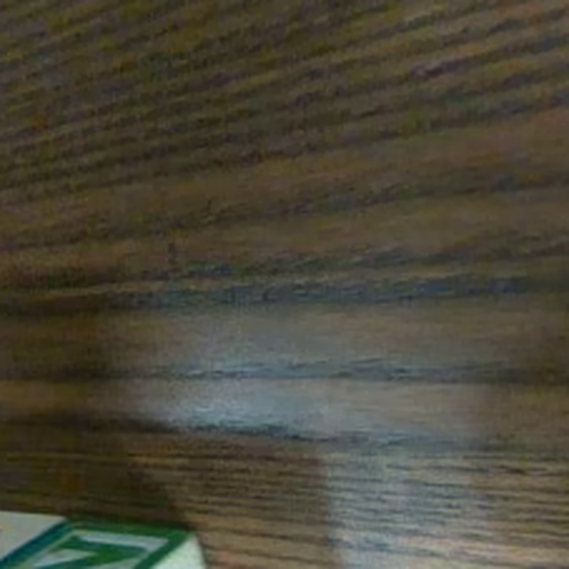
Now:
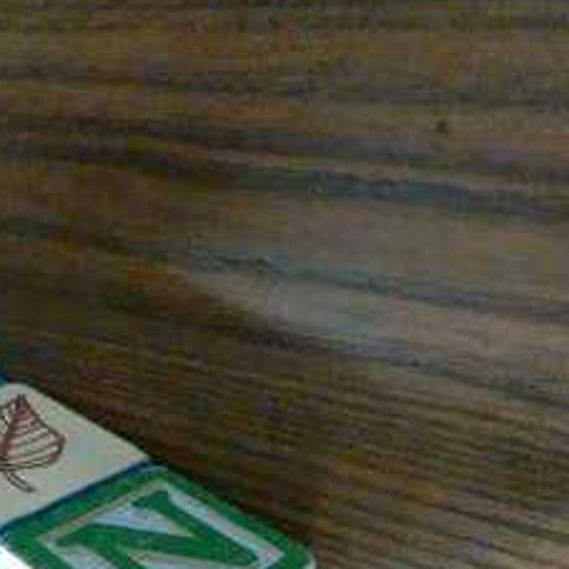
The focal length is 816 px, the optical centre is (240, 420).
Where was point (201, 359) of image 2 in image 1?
[73, 453]
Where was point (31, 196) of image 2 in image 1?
out of view
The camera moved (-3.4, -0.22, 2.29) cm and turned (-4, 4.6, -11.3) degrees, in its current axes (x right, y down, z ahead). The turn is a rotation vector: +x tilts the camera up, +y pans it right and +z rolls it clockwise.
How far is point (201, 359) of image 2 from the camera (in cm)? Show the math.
Match in image 1: (73, 453)
Lens distortion: small
Corrected for the turn = (73, 453) rotated by (4, -4.6, 11.3) degrees = (6, 356)
Shift in x = 6 - 201 = -195 px
Pixels from centre = 6 - 240 = -234 px
Depth = (focal length * move right - pixels from centre * move ahead) / shift = (816 * (-3.4) - (-234) * 2.29) / (-195) = (-2774.4 - (-535.86)) / (-195) = -2238.54 / (-195) = 11.5 cm
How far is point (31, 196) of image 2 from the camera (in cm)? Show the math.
Match in image 1: out of view, so can't triangulate
Depth: about 12.4 cm
